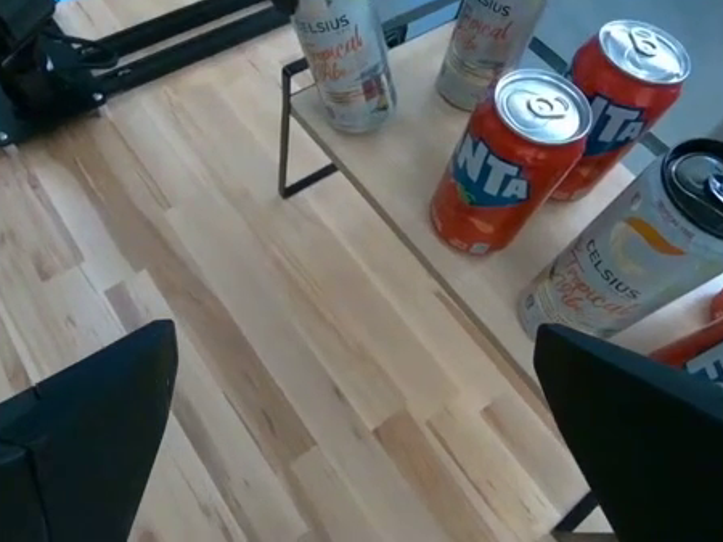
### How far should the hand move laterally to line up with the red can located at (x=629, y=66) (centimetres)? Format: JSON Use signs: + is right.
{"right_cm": 17.1}

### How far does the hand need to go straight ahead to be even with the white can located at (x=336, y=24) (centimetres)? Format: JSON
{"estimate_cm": 26.4}

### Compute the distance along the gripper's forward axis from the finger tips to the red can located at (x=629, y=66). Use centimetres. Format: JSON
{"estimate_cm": 22.7}

